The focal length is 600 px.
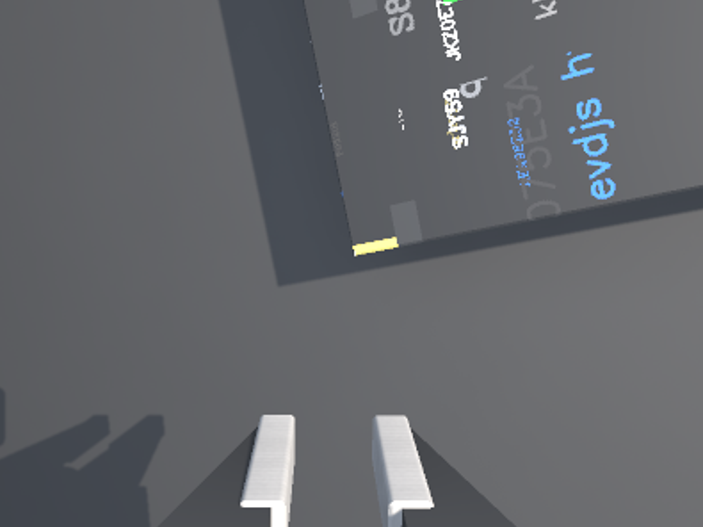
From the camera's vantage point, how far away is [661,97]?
170 mm

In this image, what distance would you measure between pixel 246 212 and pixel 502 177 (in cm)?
12.8

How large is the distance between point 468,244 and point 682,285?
0.247 feet

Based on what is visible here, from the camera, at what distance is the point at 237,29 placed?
264 mm

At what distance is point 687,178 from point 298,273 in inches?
6.05

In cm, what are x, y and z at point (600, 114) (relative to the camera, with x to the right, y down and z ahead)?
(7.1, -4.2, 17.5)

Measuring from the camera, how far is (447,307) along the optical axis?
0.244m

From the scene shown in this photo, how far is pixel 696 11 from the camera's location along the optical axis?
16.5cm

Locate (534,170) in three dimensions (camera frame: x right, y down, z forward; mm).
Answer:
(55, -28, 182)

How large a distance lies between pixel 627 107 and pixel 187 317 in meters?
0.208

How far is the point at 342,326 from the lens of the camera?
26.1cm

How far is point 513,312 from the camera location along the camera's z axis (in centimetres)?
23.5

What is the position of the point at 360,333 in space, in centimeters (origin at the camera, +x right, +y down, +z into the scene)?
(0.4, 3.1, 25.8)

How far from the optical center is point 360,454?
0.866 feet

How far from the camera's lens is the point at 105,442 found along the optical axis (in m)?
0.315

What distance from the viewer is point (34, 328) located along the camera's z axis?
0.325m
